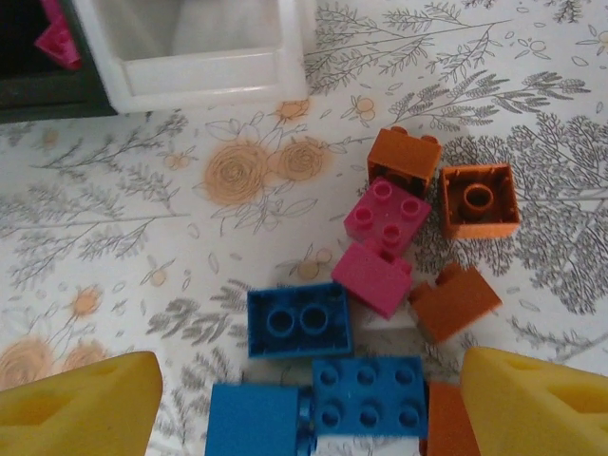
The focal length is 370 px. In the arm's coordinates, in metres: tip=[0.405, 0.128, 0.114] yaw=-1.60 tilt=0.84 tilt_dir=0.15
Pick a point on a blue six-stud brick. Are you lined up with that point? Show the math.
Blue six-stud brick: pixel (369, 393)
Going straight down, the gripper lands at: (344, 371)
Error right in the image ≈ 0.009 m
Error up in the image ≈ -0.009 m
Image right, in the arm's axes = (cos(yaw), sin(yaw)) = (cos(-1.60), sin(-1.60)) = (-0.029, -1.000)
Image up, in the arm's axes = (-sin(yaw), cos(yaw)) = (1.000, -0.029)
Move = error right × image right + error up × image up = 0.009 × (-0.029, -1.000) + (-0.009) × (1.000, -0.029) = (-0.009, -0.009) m
New position = tip + move = (0.405, 0.128) + (-0.009, -0.009) = (0.396, 0.119) m
Length of the move = √((-0.009)² + (-0.009)²) = 0.013 m
Lined up (within 0.02 m)? 0.013 < 0.02, so yes
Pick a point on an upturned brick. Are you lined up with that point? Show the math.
Upturned brick: pixel (478, 199)
Going straight down, the gripper lands at: (344, 371)
Error right in the image ≈ 0.070 m
Error up in the image ≈ 0.078 m
Image right, in the arm's axes = (cos(yaw), sin(yaw)) = (cos(-1.60), sin(-1.60)) = (-0.029, -1.000)
Image up, in the arm's axes = (-sin(yaw), cos(yaw)) = (1.000, -0.029)
Move = error right × image right + error up × image up = 0.070 × (-0.029, -1.000) + 0.078 × (1.000, -0.029) = (0.076, -0.072) m
New position = tip + move = (0.405, 0.128) + (0.076, -0.072) = (0.481, 0.056) m
Length of the move = √(0.076² + (-0.072)²) = 0.105 m
Lined up (within 0.02 m)? 0.105 ≥ 0.02, so no
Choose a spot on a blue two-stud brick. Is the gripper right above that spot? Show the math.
Blue two-stud brick: pixel (299, 320)
Going straight down, the gripper lands at: (344, 371)
Error right in the image ≈ -0.021 m
Error up in the image ≈ 0.023 m
Image right, in the arm's axes = (cos(yaw), sin(yaw)) = (cos(-1.60), sin(-1.60)) = (-0.029, -1.000)
Image up, in the arm's axes = (-sin(yaw), cos(yaw)) = (1.000, -0.029)
Move = error right × image right + error up × image up = -0.021 × (-0.029, -1.000) + 0.023 × (1.000, -0.029) = (0.024, 0.020) m
New position = tip + move = (0.405, 0.128) + (0.024, 0.020) = (0.429, 0.148) m
Length of the move = √(0.024² + 0.020²) = 0.031 m
Lined up (within 0.02 m)? 0.031 ≥ 0.02, so no
